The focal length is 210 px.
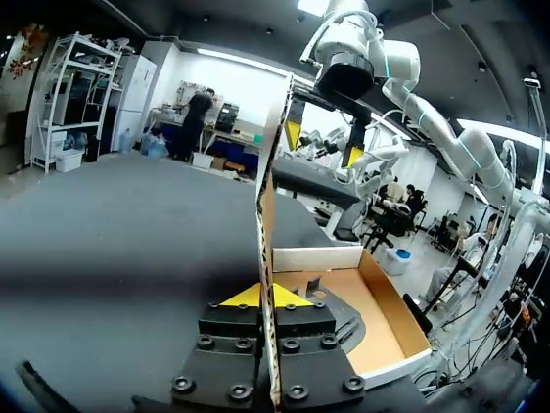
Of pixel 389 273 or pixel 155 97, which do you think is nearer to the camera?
pixel 389 273

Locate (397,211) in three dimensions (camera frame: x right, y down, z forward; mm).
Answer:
(1306, 51, 1922)

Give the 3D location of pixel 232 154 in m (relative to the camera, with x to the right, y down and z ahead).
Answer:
(-0.915, -1.138, 4.315)

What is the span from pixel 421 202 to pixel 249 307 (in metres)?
3.504

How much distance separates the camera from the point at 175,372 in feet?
0.354

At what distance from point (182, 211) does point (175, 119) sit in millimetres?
4363

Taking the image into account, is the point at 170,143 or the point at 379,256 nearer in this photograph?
the point at 379,256

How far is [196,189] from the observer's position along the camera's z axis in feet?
1.606

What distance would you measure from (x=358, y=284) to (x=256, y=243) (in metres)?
0.181

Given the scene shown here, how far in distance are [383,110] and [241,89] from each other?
3629mm

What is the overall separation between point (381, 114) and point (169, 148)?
5245 millimetres

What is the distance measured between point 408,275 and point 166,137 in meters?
5.094

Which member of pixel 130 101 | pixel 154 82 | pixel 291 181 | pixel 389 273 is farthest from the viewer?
pixel 154 82

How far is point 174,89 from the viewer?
13.151 ft

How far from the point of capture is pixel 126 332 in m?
0.118

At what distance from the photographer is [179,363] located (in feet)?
0.385

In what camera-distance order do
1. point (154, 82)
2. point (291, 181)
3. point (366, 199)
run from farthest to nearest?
point (154, 82), point (366, 199), point (291, 181)

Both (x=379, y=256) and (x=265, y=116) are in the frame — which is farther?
(x=265, y=116)

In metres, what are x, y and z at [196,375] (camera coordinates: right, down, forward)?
(-0.025, 0.054, 0.046)

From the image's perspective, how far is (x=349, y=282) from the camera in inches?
10.08

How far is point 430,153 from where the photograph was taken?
498.6 cm

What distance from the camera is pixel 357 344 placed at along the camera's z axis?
158 mm

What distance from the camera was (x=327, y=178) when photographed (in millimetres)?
1799
